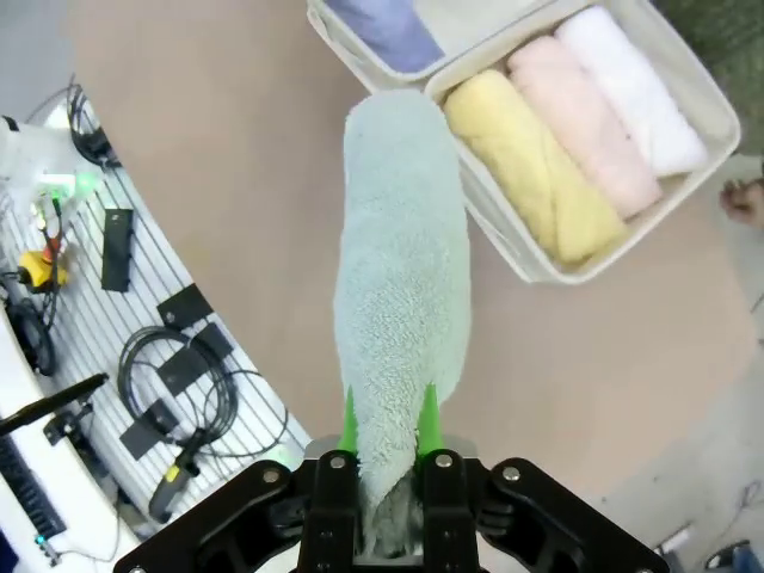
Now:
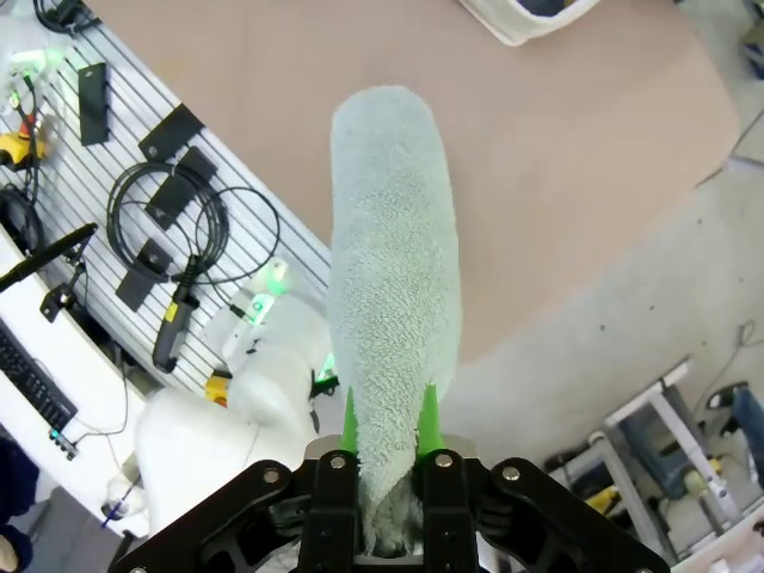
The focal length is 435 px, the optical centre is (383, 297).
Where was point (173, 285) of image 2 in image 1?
[177, 449]
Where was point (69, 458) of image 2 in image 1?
[51, 565]
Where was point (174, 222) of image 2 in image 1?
[185, 391]
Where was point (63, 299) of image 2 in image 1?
[67, 429]
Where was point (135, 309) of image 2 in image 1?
[137, 457]
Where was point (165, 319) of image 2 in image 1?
[165, 477]
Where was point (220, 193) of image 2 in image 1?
[232, 374]
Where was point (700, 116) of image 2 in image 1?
[719, 339]
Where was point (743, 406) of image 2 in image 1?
[742, 565]
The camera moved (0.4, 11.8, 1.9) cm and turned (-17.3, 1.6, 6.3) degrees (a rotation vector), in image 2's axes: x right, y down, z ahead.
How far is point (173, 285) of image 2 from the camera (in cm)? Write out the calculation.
Same point in image 1: (177, 449)
Lens distortion: too large to triangulate
Depth ≈ 73.4 cm
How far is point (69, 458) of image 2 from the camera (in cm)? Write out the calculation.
Same point in image 1: (51, 565)
Lens distortion: too large to triangulate
Depth ≈ 83.7 cm
